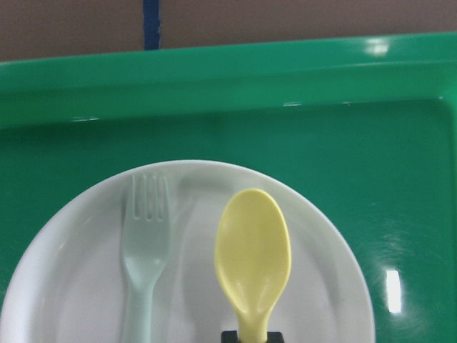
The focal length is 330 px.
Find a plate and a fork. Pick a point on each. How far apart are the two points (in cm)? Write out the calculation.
Plate: pixel (328, 285), depth ≈ 17.9 cm
Fork: pixel (146, 243), depth ≈ 17.4 cm
Gap in the image plane ≈ 10.0 cm
Depth gap = 17.9 − 17.4 = 0.5 cm
Straight-line distance = √(gap in the image plane² + depth gap²) = √(10.0² + 0.5²) = 10.0 cm
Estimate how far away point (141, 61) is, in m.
0.15
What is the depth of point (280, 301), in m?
0.18
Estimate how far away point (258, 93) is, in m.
0.17
